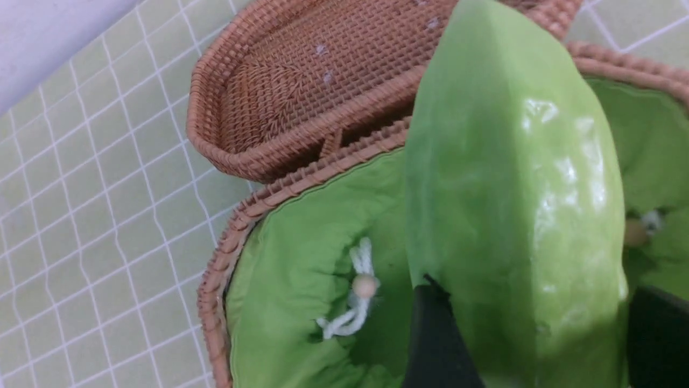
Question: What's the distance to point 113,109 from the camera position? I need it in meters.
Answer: roughly 0.461m

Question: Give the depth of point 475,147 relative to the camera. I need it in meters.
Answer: roughly 0.096m

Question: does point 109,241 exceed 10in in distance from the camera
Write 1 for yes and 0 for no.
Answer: 1

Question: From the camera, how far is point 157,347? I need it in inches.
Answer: roughly 15.5in

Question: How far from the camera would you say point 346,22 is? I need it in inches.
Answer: roughly 14.2in

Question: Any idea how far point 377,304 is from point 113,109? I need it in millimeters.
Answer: roughly 326mm

